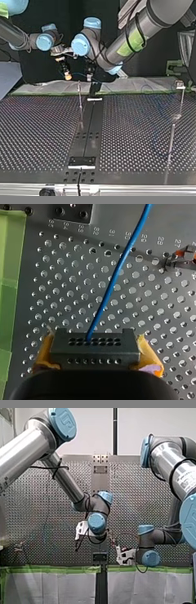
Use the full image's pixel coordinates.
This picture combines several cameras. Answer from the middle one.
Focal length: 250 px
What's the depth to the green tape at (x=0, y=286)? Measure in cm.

34.1

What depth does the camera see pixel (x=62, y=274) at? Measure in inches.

12.8

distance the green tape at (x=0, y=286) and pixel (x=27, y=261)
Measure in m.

0.053

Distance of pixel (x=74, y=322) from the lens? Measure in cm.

33.2

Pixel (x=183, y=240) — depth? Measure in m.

0.300

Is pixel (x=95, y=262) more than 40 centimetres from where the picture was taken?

no

